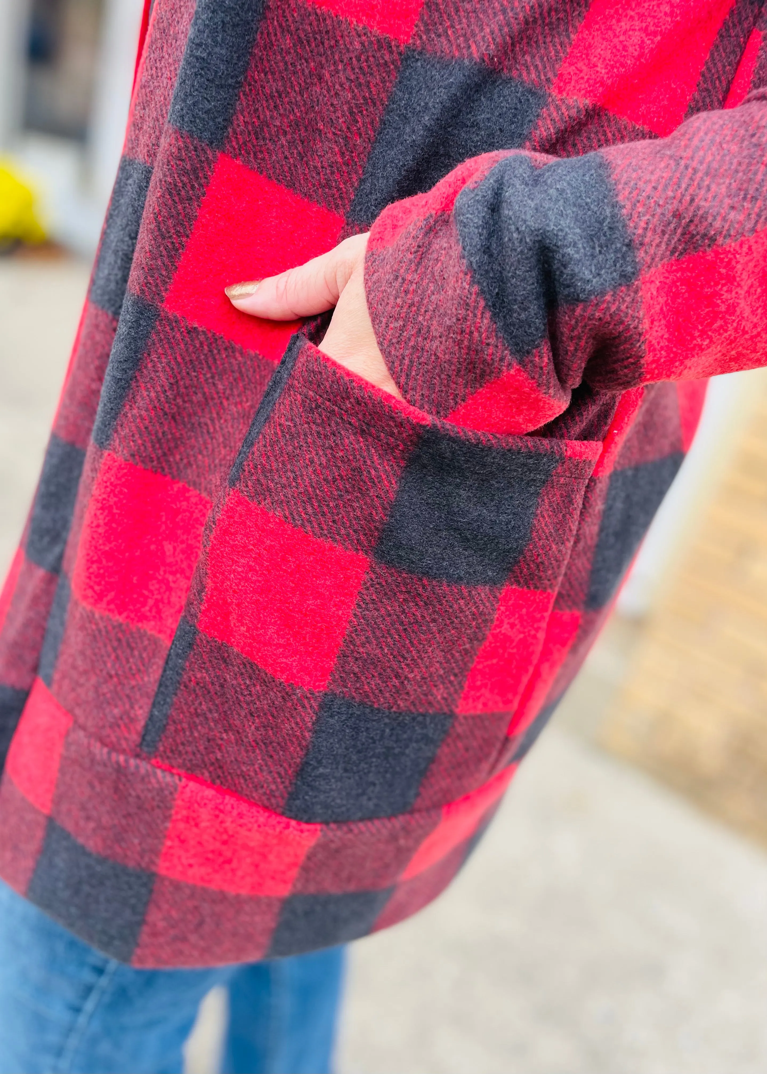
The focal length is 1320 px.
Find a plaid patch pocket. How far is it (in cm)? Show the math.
Position in the image: (365, 603)
Edges: (254, 800), (460, 431)
Size in pixels = sqrt((460 - 254)^2 + (800 - 431)^2) = 423 px
Real size ≈ 18.0 cm
Distance = focal length * real size / size in pixels = 1320 * 18.0 / 423 = 56.2 cm
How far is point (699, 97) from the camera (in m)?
0.553
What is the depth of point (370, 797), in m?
0.612
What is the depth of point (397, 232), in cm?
52.5
